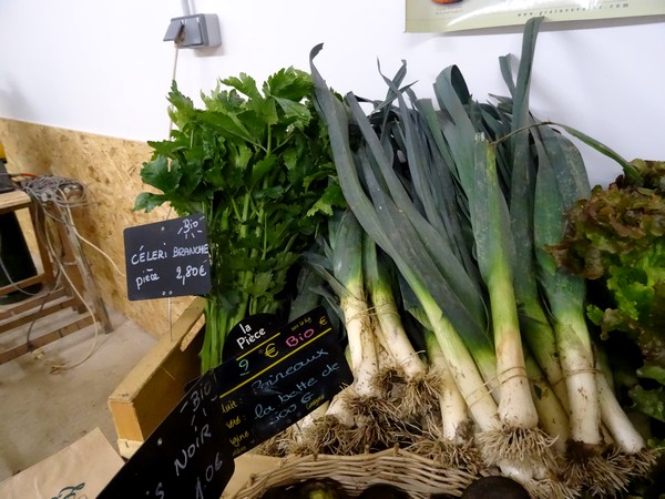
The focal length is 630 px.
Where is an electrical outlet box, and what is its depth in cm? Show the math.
Pixel: (194, 31)
Edge pixels: (164, 34), (218, 30)
Apparent size = sqrt((218 - 164)^2 + (34 - 30)^2) = 54 px
Physical size: about 10.4 cm
Depth = focal length * physical size / apparent size = 630 * 10.4 / 54 = 121.3 cm
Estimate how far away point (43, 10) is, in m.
1.695
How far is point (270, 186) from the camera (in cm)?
84.3
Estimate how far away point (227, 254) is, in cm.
83.6
